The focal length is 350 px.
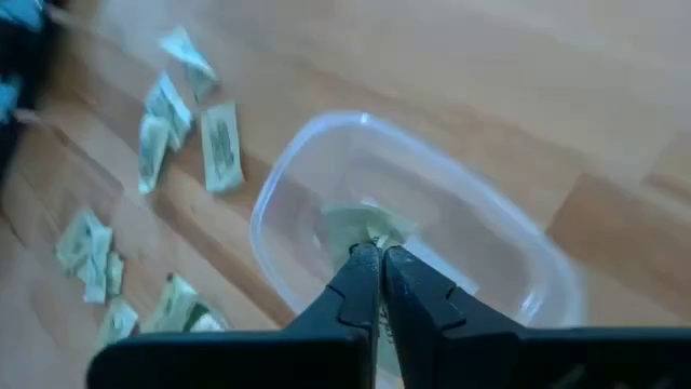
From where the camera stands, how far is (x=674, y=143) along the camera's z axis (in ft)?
0.495

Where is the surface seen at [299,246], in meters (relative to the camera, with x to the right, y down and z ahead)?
(-0.032, 0.033, 0.229)

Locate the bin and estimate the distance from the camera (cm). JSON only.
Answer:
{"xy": [314, 174], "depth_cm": 22.7}

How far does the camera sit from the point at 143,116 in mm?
302

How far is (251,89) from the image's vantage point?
0.828 ft

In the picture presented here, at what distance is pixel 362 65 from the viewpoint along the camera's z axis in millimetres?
216

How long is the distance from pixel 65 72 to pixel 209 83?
210mm

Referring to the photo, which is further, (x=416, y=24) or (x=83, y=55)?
(x=83, y=55)

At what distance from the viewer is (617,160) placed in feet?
0.522

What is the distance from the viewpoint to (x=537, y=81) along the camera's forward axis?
174 mm

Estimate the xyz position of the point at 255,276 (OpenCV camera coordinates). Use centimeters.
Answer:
(-6.5, 5.5, 24.2)

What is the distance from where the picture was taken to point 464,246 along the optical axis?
18.4 cm

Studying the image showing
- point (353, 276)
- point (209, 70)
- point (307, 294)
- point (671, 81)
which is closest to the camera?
point (353, 276)

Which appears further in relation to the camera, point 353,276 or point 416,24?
point 416,24

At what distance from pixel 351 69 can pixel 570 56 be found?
11.8 cm

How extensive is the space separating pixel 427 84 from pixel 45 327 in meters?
0.431

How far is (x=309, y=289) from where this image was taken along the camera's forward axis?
0.224 m
